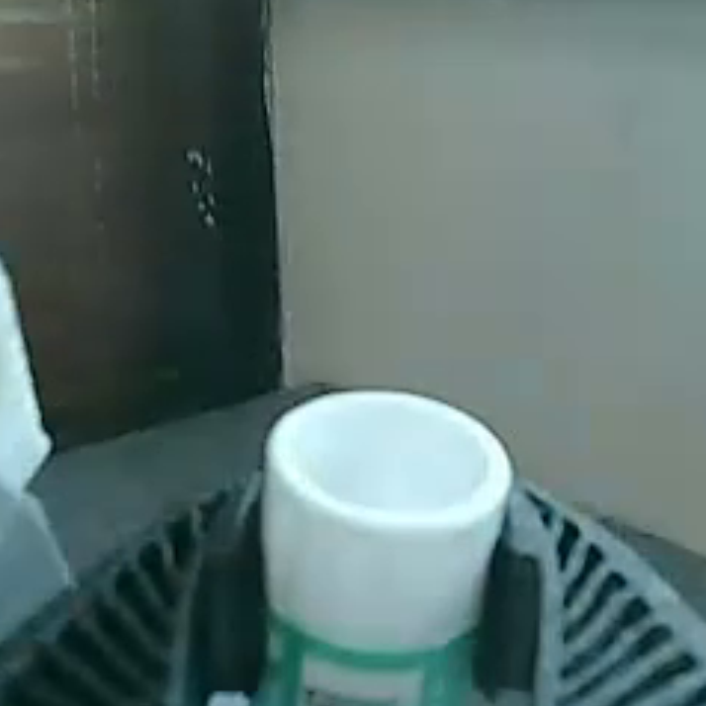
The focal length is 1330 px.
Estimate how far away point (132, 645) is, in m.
0.099
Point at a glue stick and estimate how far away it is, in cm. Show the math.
Position in the image: (384, 485)
Endpoints: (261, 679), (465, 697)
Size in pixels = √((465 - 261)² + (697 - 679)²) = 205 px
True size ≈ 1.8 cm
Depth = focal length · true size / size in pixels = 1330 · 1.8 / 205 = 11.7 cm
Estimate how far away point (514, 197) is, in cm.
58.5
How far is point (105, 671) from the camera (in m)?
0.096
